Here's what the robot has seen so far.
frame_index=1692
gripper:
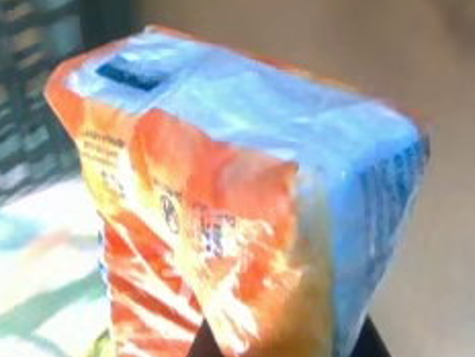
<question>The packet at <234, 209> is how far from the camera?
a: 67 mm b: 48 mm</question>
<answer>a: 67 mm</answer>
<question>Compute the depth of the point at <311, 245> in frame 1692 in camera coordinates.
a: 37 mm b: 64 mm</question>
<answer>b: 64 mm</answer>
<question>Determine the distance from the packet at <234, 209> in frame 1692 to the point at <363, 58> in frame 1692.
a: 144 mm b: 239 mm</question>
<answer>a: 144 mm</answer>
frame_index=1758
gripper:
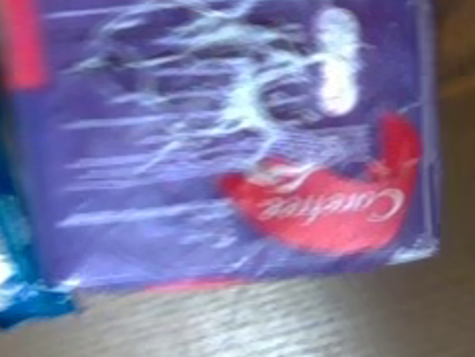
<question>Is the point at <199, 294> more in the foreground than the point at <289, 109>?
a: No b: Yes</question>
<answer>a: No</answer>
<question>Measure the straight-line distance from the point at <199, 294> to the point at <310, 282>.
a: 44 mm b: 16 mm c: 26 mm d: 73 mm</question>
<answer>a: 44 mm</answer>
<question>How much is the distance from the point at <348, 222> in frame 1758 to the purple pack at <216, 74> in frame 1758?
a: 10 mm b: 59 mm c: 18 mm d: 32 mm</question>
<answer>b: 59 mm</answer>
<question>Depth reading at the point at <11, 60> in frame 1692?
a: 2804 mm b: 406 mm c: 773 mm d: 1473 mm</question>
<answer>b: 406 mm</answer>
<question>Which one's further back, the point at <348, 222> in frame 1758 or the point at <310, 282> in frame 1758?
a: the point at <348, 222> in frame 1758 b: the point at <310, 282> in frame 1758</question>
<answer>b: the point at <310, 282> in frame 1758</answer>
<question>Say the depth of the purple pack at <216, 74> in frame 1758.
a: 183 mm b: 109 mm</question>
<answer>a: 183 mm</answer>
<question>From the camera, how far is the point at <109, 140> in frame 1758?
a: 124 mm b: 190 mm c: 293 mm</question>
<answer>b: 190 mm</answer>
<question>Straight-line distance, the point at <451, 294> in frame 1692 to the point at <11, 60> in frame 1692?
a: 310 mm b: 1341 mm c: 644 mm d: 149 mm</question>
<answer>a: 310 mm</answer>
